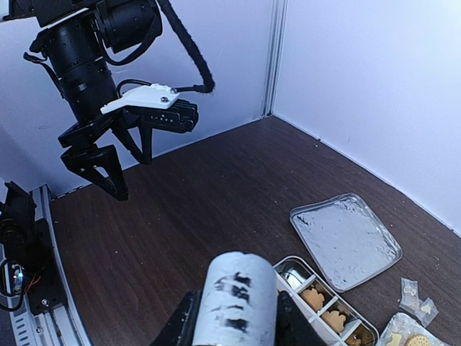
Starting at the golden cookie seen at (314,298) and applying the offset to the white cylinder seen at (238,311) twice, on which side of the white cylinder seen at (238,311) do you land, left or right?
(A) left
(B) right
A
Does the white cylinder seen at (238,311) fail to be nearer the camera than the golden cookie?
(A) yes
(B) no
B
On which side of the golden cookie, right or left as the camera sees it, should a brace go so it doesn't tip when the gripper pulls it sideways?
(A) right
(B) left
B
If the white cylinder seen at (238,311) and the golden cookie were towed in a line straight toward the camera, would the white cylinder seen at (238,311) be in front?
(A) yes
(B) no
A
